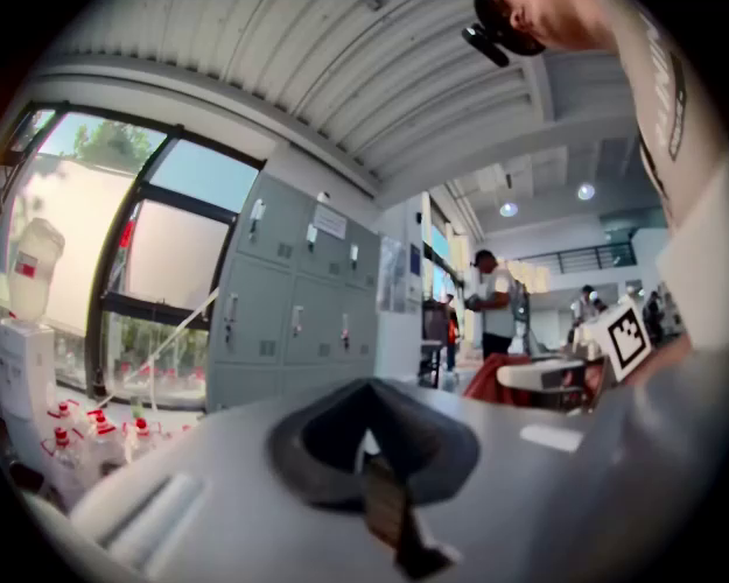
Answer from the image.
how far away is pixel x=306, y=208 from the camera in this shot 0.889 m.
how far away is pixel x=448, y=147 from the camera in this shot 1.348 m.
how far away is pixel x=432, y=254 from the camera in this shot 3.796 m.
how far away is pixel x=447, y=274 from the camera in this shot 4.517 m.
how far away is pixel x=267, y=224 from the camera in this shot 0.735 m.
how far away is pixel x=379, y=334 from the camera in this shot 1.184 m.
